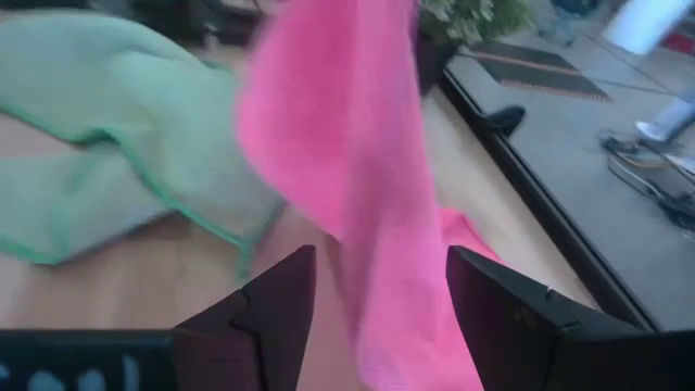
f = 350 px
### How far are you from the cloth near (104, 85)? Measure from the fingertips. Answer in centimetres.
about 28.4 cm

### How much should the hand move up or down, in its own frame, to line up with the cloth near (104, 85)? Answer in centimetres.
4.2 cm up

